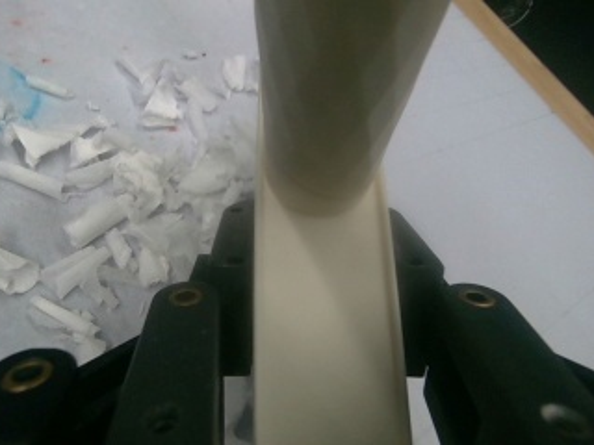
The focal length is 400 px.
Prompt: Kindly provide the distance between the spot at (466, 43) and the spot at (162, 38). (Unit: cm) Tell me briefly.
Response: 26.3 cm or so.

Prompt: the spot at (162, 38) vs the spot at (466, 43), which is further away
Tell me briefly.
Response: It would be the spot at (466, 43).

Prompt: Give me the range from the camera to the spot at (193, 249). (Unit: cm) Tell me briefly.
Response: Around 17.1 cm.

Prompt: Where along the depth axis is the spot at (67, 34), counting from the camera in cm? Tell me briefly.
Response: Around 20.9 cm.

Prompt: What distance is the spot at (439, 405) from the camera at in cm? Tell me briefly.
Response: 7.1 cm.

Prompt: Give me the range from the camera to the spot at (104, 401). (Unit: cm) Tell me briefly.
Response: It's about 6.3 cm away.

